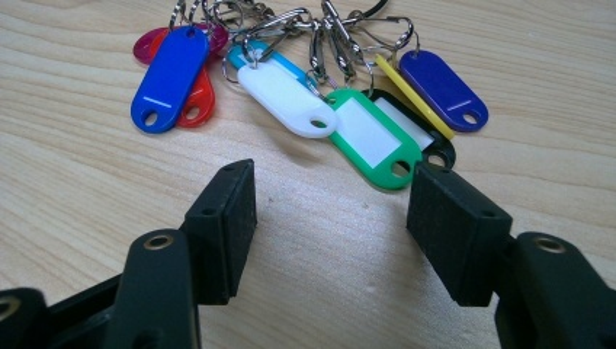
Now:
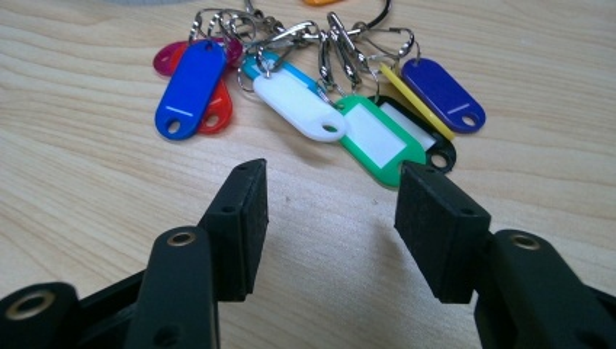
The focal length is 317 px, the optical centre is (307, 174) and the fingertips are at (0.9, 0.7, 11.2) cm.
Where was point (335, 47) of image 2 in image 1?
[328, 36]
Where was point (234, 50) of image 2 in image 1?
[219, 37]
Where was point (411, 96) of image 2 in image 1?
[409, 91]
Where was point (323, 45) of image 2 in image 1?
[315, 34]
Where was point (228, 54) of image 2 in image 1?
[213, 42]
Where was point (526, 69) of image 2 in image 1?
[533, 64]
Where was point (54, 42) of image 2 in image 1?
[29, 26]
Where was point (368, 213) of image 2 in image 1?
[357, 217]
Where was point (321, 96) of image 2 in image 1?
[311, 89]
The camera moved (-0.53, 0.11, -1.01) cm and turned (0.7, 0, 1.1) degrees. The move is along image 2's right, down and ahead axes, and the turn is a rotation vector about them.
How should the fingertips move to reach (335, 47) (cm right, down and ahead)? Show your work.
Same point in image 1: (328, 36)
Lens distortion: small
Corrected for the turn = (328, 36) rotated by (-0.7, 0, -1.1) degrees = (325, 40)
Disparity in x = 325 − 335 = -10 px
Pixels from centre = 325 − 307 = 18 px
Depth = (focal length × move right − pixels from centre × move ahead) ÷ disparity = (317 × (-0.53) − 18 × (-1.01)) ÷ (-10) = (-168.01 − (-18.18)) ÷ (-10) = -149.83 ÷ (-10) = 15.0 cm
Right of the camera = (x − centre x) × depth ÷ focal length = (335 − 307) × 15.0 ÷ 317 = 1.3 cm
Down from the camera = (y − centre y) × depth ÷ focal length = (47 − 174) × 15.0 ÷ 317 = -6.0 cm
From the fingertips = (right, down, depth) − fingertips = (1.3, -6.0, 15.0) − (0.9, 0.7, 11.2) = (0.4, -6.7, 3.8) cm
Between the fingers? no
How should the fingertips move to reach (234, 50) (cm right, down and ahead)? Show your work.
Same point in image 1: (219, 37)
Lens distortion: small
Corrected for the turn = (219, 37) rotated by (-0.7, 0, -1.1) degrees = (217, 43)
Disparity in x = 217 − 234 = -17 px
Pixels from centre = 217 − 307 = -90 px
Depth = (focal length × move right − pixels from centre × move ahead) ÷ disparity = (317 × (-0.53) − (-90) × (-1.01)) ÷ (-17) = (-168.01 − 90.9) ÷ (-17) = -258.91 ÷ (-17) = 15.2 cm
Right of the camera = (x − centre x) × depth ÷ focal length = (234 − 307) × 15.2 ÷ 317 = -3.5 cm
Down from the camera = (y − centre y) × depth ÷ focal length = (50 − 174) × 15.2 ÷ 317 = -5.9 cm
From the fingertips = (right, down, depth) − fingertips = (-3.5, -5.9, 15.2) − (0.9, 0.7, 11.2) = (-4.4, -6.6, 4.0) cm
Between the fingers? no
